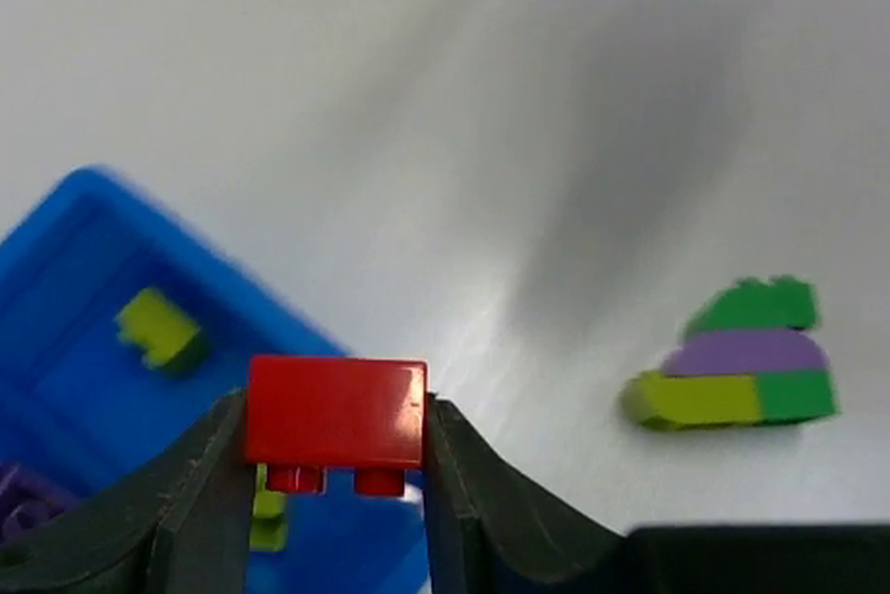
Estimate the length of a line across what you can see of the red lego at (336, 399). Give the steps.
Actual span ≈ 1.9 cm
Endpoints: (333, 468), (338, 358)
Apparent span = √((338 - 333)² + (468 - 358)²) = 110 px
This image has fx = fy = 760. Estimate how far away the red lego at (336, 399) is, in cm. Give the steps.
Distance from the camera = focal length × actual span / apparent span = 760 × 1.9 / 110 = 13.1 cm
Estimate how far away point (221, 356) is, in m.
0.347
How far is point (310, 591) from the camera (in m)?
0.320
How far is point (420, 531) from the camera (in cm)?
32.6
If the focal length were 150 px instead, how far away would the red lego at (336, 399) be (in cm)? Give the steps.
Distance from the camera = focal length × actual span / apparent span = 150 × 1.9 / 110 = 2.6 cm
